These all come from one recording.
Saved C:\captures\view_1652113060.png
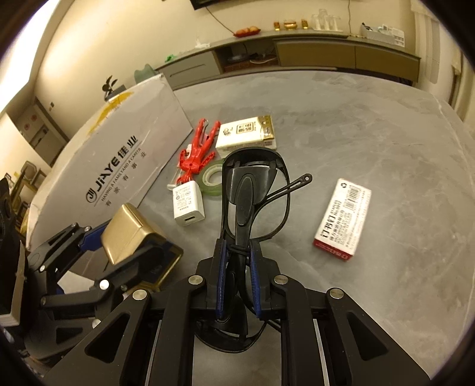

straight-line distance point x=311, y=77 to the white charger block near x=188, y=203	37.8 cm
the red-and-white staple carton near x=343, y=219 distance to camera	13.7 cm
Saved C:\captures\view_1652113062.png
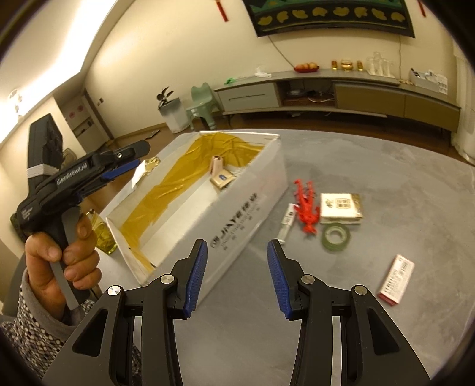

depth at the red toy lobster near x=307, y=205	30.6 cm
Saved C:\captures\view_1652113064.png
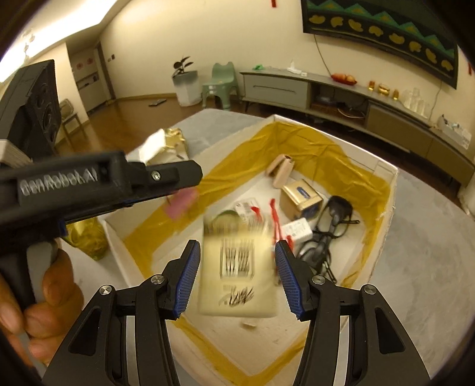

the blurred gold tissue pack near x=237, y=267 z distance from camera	9.8 cm
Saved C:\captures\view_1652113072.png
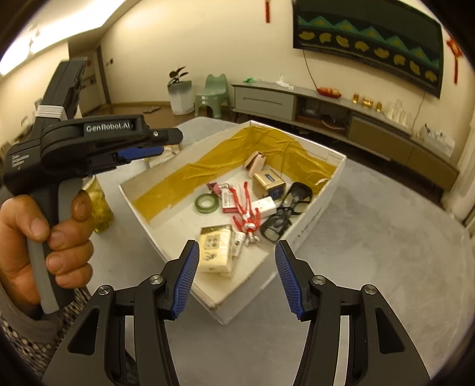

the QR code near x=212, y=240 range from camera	26.7 cm
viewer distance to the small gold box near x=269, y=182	33.5 cm
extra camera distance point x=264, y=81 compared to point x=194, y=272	152.9 cm
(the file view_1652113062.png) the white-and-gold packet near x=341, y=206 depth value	26.8 cm
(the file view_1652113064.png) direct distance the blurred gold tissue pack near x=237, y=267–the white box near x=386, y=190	24.0 cm
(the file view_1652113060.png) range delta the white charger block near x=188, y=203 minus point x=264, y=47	-100.0 cm
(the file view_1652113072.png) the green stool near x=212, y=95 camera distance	171.7 cm
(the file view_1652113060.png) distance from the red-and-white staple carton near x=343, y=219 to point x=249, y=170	9.1 cm
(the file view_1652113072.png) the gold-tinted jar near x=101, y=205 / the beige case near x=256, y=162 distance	34.8 cm
